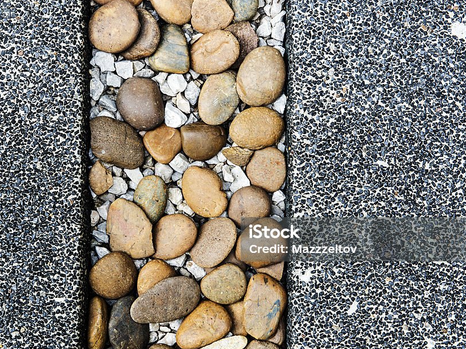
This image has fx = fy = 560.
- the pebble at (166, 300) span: 2.9 in
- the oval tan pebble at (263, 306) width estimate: 1.6 in
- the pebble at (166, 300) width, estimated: 1.6 in
